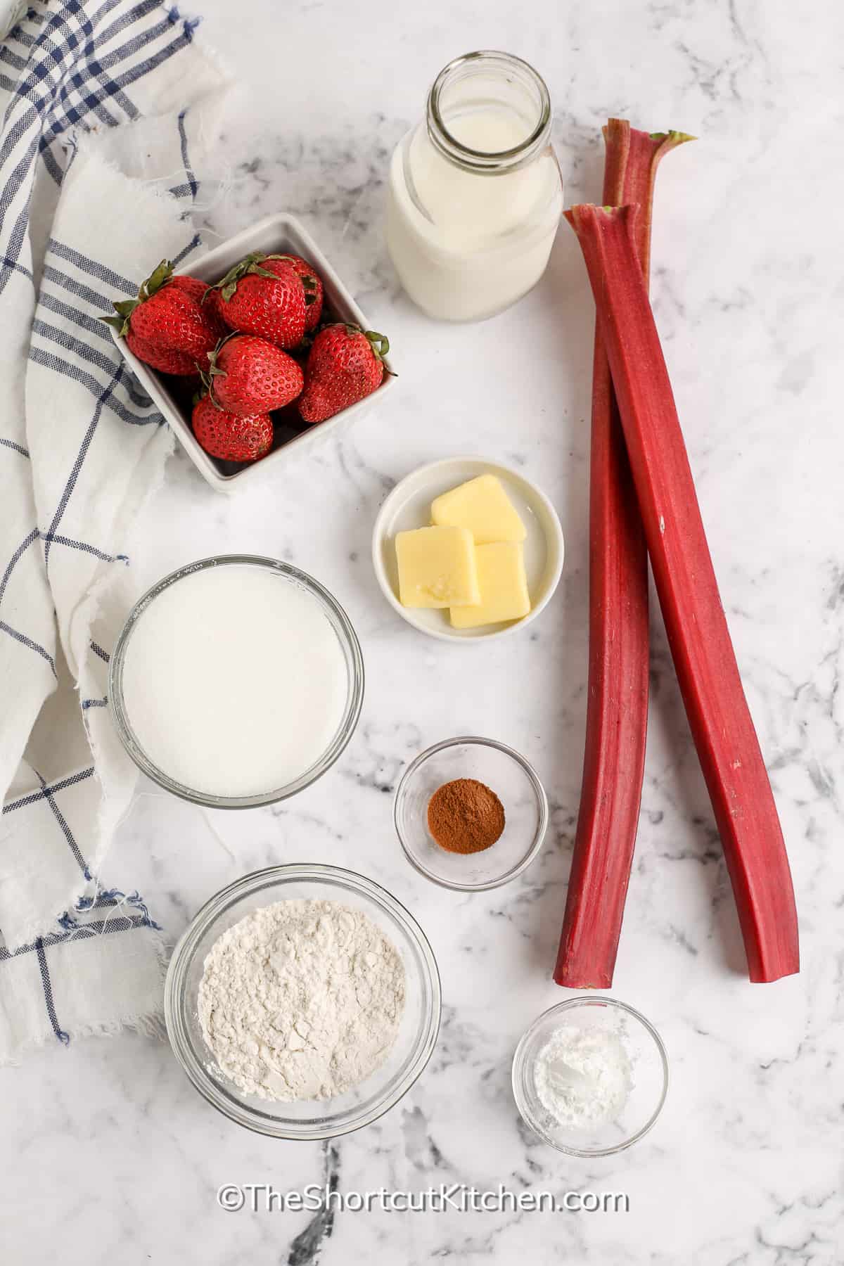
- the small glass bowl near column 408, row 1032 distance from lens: 642 millimetres
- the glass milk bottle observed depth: 579 millimetres
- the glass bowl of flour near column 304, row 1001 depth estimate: 616 millimetres
